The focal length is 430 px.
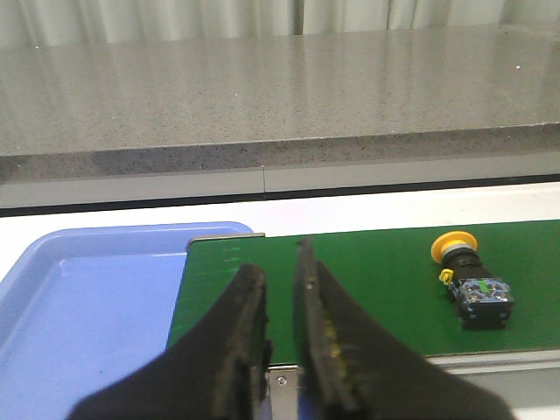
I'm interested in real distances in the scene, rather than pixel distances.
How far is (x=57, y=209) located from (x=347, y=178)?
0.42 metres

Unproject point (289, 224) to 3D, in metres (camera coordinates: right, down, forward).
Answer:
(0.011, 0.045, 0.567)

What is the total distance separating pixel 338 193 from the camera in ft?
2.04

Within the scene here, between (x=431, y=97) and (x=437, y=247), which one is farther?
(x=431, y=97)

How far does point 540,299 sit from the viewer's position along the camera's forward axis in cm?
34.6

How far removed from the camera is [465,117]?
0.59 metres

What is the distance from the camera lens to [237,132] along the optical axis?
1.955ft

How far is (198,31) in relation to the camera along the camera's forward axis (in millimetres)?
1068

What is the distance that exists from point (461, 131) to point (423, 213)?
0.383 ft

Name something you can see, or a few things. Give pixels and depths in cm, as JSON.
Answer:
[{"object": "blue tray", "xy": [87, 307], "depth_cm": 45.6}]

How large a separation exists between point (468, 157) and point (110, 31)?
2.945ft

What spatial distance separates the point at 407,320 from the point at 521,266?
0.12m

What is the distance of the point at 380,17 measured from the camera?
1053 millimetres

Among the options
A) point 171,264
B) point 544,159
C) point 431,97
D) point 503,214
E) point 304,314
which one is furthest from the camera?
point 431,97

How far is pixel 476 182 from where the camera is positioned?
24.37 inches

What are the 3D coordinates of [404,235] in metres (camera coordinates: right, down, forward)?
(0.123, 0.045, 0.426)

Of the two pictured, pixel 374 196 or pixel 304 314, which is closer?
pixel 304 314

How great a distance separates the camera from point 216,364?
0.224 ft
